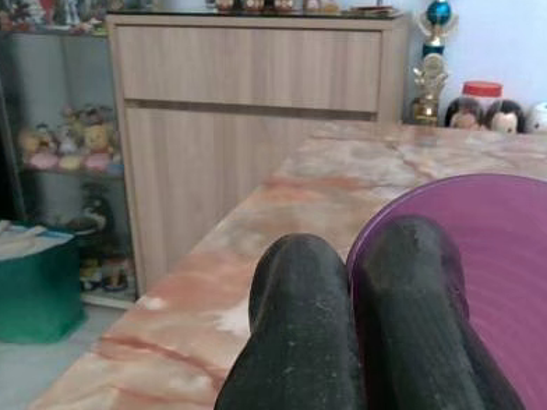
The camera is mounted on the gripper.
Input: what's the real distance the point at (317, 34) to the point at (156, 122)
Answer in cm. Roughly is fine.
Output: 39cm
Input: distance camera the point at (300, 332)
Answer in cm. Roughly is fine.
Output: 7cm
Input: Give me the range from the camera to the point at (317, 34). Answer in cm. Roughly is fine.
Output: 105cm
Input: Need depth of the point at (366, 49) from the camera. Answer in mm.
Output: 1033mm
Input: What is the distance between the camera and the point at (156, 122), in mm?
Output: 1201mm
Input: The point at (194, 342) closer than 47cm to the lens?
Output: yes
